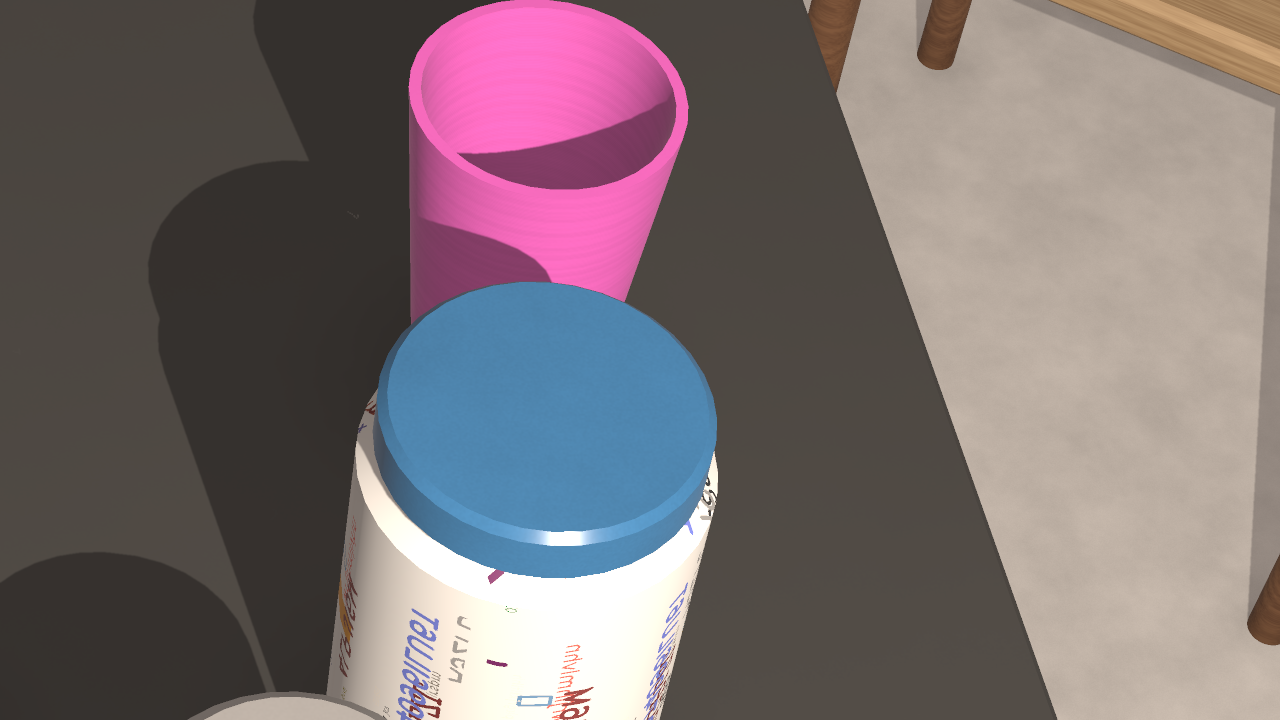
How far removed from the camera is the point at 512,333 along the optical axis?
67.1 centimetres

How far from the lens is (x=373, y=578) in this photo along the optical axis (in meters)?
0.67

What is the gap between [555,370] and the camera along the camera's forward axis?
2.185ft

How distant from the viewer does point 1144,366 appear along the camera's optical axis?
85.65 inches

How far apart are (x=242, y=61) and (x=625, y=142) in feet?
0.53

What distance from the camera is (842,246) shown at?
90.8 centimetres

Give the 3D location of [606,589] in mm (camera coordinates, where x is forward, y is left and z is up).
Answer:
(653, 7, -47)

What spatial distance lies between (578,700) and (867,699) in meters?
0.15

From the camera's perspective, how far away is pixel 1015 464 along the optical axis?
2.10 metres

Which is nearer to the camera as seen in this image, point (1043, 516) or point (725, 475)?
point (725, 475)

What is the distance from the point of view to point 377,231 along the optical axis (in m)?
0.89

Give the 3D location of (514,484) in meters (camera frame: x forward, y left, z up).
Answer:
(0.645, 0.026, -0.025)

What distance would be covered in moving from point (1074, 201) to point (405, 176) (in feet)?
4.67

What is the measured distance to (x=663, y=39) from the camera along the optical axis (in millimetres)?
954

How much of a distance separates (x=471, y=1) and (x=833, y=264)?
0.467 feet

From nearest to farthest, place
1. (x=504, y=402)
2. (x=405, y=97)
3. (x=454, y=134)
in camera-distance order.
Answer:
(x=504, y=402)
(x=454, y=134)
(x=405, y=97)

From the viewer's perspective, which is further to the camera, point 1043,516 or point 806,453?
point 1043,516
